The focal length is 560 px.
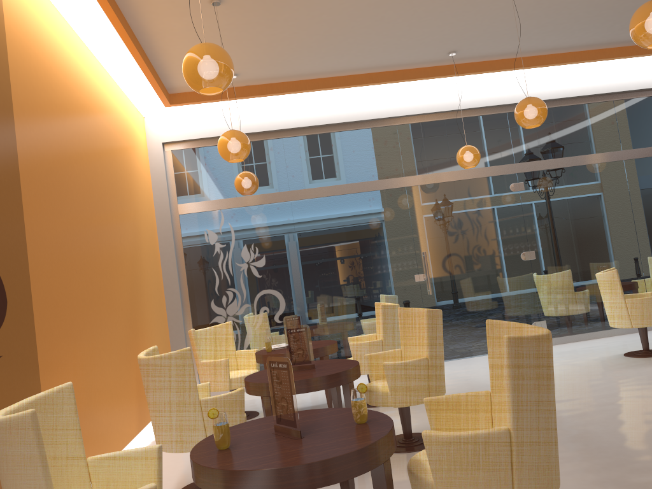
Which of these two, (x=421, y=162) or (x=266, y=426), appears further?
(x=421, y=162)

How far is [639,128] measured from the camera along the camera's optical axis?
8.34m

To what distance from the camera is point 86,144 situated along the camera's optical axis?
504cm

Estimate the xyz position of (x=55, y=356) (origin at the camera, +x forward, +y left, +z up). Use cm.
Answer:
(379, 182, -75)

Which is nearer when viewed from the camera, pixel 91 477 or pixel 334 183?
pixel 91 477

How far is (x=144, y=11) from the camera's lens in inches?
205

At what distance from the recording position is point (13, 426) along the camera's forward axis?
188cm

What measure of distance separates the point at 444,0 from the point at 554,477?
4.93m

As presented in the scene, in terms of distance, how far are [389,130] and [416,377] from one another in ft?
15.6

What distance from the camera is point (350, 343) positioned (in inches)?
223

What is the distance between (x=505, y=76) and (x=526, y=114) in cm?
314

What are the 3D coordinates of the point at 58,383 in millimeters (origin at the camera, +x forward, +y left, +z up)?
(3779, 1792, -931)

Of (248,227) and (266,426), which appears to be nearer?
(266,426)

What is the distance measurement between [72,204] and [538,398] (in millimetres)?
3782

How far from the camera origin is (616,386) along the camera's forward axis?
17.1 ft

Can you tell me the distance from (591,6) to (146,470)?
659 centimetres

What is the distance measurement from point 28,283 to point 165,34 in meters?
3.21

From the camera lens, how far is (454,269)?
7959mm

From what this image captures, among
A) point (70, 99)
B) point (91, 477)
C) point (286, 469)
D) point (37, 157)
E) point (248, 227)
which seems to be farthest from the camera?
point (248, 227)

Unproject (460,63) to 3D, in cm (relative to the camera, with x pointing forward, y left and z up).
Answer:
(765, -182, 245)

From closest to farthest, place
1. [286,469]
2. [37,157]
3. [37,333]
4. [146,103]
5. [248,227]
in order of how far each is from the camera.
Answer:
[286,469]
[37,333]
[37,157]
[146,103]
[248,227]

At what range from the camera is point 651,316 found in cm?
619

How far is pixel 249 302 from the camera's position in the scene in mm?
7705
